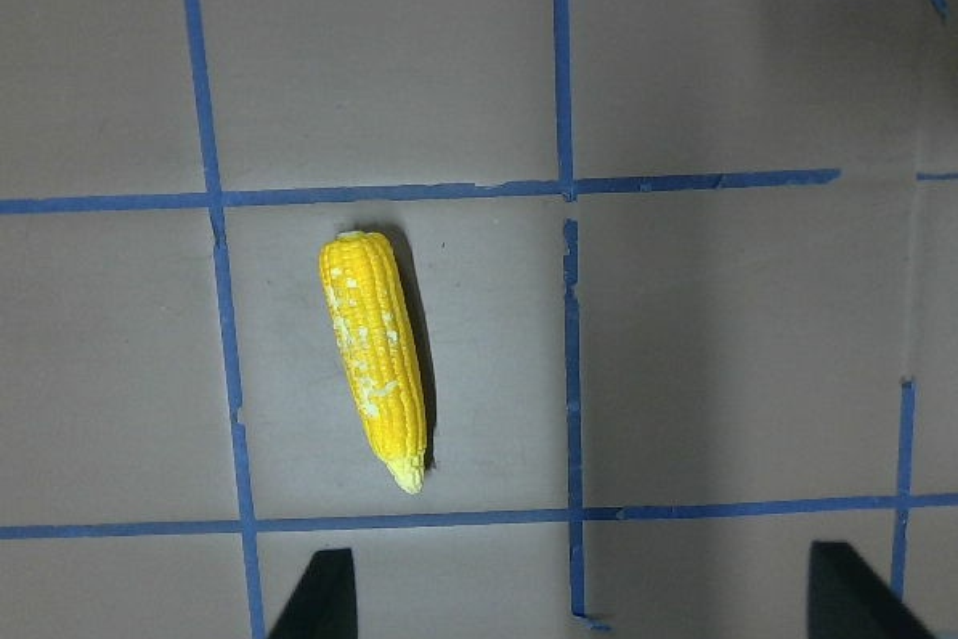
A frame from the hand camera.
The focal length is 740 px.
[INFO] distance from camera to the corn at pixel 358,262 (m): 0.464
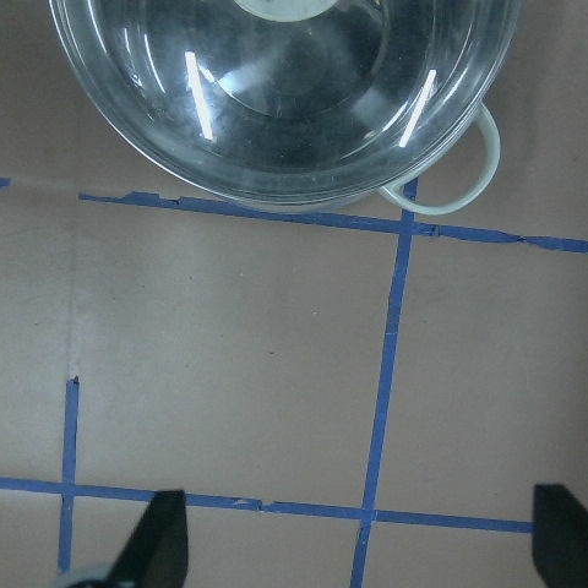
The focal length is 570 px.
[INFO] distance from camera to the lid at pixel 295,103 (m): 0.395
